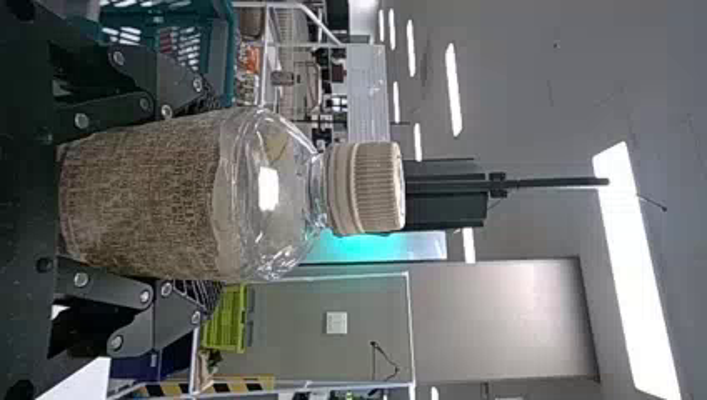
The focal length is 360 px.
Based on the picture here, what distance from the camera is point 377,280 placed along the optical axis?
225.1 cm

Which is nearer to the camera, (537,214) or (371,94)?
(371,94)

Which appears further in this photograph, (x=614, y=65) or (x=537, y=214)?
(x=537, y=214)

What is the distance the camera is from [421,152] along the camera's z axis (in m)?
6.42

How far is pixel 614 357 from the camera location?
2.01 metres

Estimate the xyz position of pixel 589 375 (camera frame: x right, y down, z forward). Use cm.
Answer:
(137.1, 105.7, 213.3)

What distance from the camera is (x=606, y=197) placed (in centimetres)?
203.7

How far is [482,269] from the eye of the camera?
2.27m

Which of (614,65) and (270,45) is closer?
(270,45)

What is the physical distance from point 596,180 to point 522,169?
5.341 feet

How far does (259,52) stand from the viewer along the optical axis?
1.78 m

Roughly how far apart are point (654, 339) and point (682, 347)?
0.323 feet

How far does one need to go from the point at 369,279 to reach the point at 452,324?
0.57 m

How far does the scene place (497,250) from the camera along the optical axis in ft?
10.77

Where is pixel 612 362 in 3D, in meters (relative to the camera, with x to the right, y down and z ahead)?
(1.426, 0.923, 2.014)

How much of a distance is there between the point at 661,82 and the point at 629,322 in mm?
1274

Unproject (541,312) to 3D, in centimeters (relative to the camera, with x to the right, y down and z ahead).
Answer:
(112.1, 70.3, 221.4)

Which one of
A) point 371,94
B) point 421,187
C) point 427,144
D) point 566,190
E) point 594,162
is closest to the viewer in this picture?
point 421,187

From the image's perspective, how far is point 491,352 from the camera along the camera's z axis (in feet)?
7.06

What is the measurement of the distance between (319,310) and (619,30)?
2.54 meters

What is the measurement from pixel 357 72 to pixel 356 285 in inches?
49.31

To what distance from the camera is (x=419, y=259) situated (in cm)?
231.8

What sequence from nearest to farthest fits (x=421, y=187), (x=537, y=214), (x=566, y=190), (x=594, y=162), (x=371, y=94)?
(x=421, y=187), (x=371, y=94), (x=594, y=162), (x=566, y=190), (x=537, y=214)
